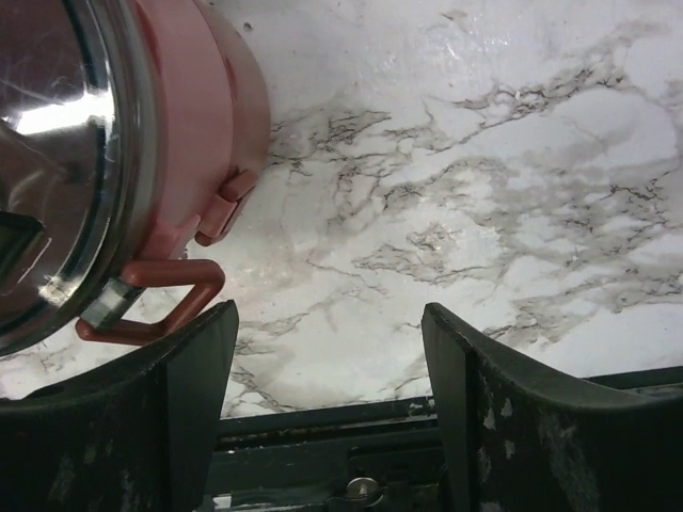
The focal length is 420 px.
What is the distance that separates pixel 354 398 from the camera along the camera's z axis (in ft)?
1.07

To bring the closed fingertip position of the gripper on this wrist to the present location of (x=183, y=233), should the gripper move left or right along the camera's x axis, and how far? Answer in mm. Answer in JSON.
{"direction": "left", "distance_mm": 47}

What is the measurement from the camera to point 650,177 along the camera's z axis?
0.27 m

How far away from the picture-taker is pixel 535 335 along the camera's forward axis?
0.993 feet

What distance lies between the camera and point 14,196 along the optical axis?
10.1cm

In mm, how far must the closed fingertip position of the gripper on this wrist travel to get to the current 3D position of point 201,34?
114

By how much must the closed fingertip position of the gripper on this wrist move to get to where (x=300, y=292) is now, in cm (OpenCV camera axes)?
(-2.6, 0.5, 15.4)

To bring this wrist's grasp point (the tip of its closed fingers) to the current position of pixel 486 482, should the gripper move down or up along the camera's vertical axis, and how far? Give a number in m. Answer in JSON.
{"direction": "down", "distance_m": 0.026}

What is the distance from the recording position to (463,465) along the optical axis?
0.10 m

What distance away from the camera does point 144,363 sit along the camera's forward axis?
91mm

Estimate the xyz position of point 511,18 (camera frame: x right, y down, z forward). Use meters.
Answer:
(0.099, -0.142, 0.244)

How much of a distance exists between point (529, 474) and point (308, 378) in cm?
27.0

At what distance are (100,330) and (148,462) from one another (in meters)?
0.05

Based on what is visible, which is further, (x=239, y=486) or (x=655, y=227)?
(x=239, y=486)

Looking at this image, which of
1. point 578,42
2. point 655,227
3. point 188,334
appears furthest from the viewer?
point 655,227

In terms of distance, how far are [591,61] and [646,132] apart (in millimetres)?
57

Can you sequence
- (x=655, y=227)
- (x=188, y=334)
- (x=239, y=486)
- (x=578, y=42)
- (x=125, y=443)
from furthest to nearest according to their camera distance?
(x=239, y=486) > (x=655, y=227) > (x=578, y=42) > (x=188, y=334) > (x=125, y=443)

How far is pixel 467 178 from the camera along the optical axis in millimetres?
273

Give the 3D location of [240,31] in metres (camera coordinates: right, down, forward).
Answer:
(-0.064, -0.140, 0.254)

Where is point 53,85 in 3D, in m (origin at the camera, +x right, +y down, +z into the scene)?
(-0.067, -0.040, 0.095)

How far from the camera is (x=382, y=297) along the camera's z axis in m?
0.30

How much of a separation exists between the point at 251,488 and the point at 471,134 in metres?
0.33

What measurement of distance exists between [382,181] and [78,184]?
0.20 meters

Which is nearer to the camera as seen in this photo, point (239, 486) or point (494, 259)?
point (494, 259)

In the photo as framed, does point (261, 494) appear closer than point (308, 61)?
No

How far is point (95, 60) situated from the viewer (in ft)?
0.30

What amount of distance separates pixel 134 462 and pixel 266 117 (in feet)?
0.70
